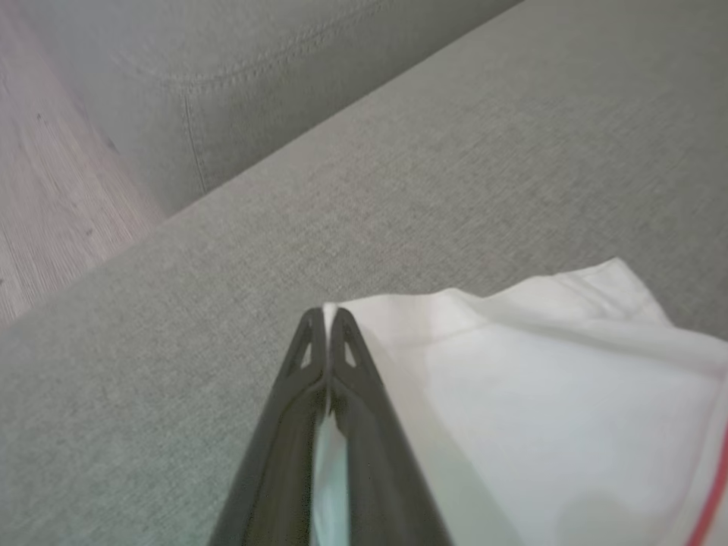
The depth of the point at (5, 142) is 65.9 centimetres.
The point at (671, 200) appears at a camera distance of 15.6 centimetres.
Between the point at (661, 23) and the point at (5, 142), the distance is 99.5 centimetres.
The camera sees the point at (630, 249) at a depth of 14.6 centimetres.
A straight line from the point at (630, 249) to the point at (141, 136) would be 32.6 centimetres long.
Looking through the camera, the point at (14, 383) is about 12.9 centimetres away.
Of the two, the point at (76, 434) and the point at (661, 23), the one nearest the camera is the point at (76, 434).
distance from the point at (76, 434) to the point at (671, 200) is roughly 24.2 centimetres
